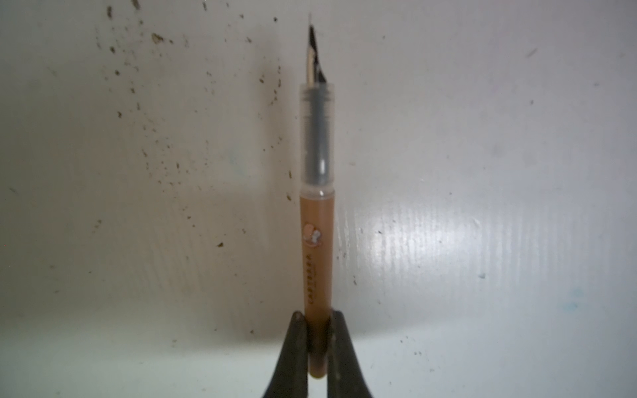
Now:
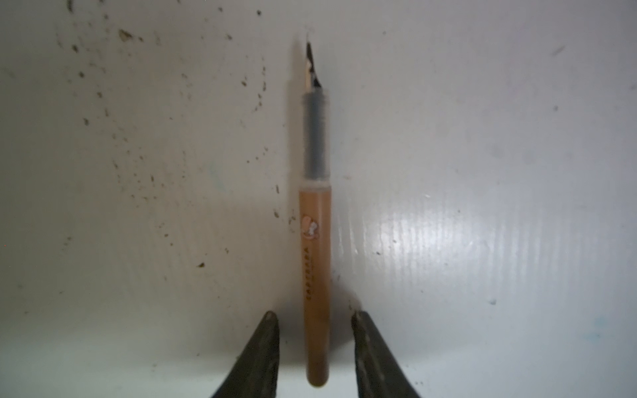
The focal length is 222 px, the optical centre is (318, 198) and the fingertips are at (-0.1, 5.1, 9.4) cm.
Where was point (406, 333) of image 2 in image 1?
[404, 305]
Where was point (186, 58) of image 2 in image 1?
[211, 58]
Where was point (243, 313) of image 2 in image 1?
[257, 289]
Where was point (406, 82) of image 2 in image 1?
[403, 79]
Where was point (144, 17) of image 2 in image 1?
[174, 22]
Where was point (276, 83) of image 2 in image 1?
[290, 80]
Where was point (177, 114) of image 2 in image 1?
[201, 107]
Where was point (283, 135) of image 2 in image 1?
[295, 126]
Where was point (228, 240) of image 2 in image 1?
[245, 221]
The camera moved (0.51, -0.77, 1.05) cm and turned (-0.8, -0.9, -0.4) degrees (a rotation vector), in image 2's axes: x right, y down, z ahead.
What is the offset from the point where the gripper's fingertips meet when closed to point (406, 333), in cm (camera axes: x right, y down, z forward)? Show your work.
Match in image 1: (404, 305)
Lens distortion: small
With the camera's turn undone = (404, 305) rotated by (0.8, 0.9, 0.4) degrees = (407, 302)
Shift in y = 302 - 333 = -31 px
Pixels from centre = 302 - 198 = 104 px
Depth = (focal length * move down - pixels from centre * move ahead) / shift = (222 * (-0.77) - 104 * 1.05) / (-31) = (-170.94 - 109.2) / (-31) = -280.14 / (-31) = 9.0 cm
Right of the camera ~ 3.6 cm
Down from the camera ~ 5.1 cm
Offset = (right, down, depth) - fingertips = (3.6, 5.1, 9.0) - (-0.1, 5.1, 9.4) = (3.7, 0.0, -0.4) cm
If I closed now, would that point be between the fingertips? maybe
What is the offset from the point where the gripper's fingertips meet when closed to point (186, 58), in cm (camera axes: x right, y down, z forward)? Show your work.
Match in image 1: (211, 58)
Lens distortion: small
With the camera's turn undone = (211, 58) rotated by (0.8, 0.9, 0.4) degrees = (215, 54)
Shift in x = 215 - 186 = 29 px
Pixels from centre = 215 - 318 = -103 px
Depth = (focal length * move right - pixels from centre * move ahead) / shift = (222 * 0.51 - (-103) * 1.05) / 29 = (113.22 - (-108.15)) / 29 = 221.37 / 29 = 7.6 cm
Right of the camera ~ -4.5 cm
Down from the camera ~ -4.5 cm
Offset = (right, down, depth) - fingertips = (-4.5, -4.5, 7.6) - (-0.1, 5.1, 9.4) = (-4.4, -9.6, -1.8) cm
If I closed now, would that point be between the fingertips? no
